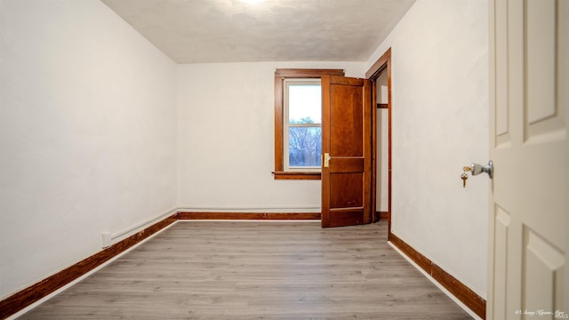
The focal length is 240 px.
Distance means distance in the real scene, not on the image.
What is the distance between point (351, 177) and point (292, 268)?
1778 mm

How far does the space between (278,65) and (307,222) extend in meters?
2.46

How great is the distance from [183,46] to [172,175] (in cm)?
185

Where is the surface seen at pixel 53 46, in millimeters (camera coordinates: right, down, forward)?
(-1712, -841, 1804)

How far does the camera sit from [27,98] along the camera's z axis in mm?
1623

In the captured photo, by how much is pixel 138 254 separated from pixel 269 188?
191cm

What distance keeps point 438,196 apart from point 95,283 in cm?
282

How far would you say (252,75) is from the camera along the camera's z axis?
3.79 metres

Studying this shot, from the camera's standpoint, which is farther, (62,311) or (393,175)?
(393,175)

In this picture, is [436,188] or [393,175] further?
[393,175]

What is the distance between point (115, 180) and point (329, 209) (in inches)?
101

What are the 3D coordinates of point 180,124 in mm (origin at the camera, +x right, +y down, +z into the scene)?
(-1633, -568, 3832)

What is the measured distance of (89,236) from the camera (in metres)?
2.12

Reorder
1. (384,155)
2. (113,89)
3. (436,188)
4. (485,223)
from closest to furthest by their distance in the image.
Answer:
(485,223) < (436,188) < (113,89) < (384,155)

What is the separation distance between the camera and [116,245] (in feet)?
7.98

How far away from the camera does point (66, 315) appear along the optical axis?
1.55m

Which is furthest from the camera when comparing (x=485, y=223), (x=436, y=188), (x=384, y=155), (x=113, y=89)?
(x=384, y=155)

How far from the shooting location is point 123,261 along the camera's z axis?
2.31m

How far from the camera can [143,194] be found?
2.94m

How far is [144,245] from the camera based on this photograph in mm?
2744

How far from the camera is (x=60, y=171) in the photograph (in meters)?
1.86

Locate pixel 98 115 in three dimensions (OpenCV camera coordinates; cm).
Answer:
(-171, -41, 223)

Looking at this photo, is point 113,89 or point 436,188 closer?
point 436,188
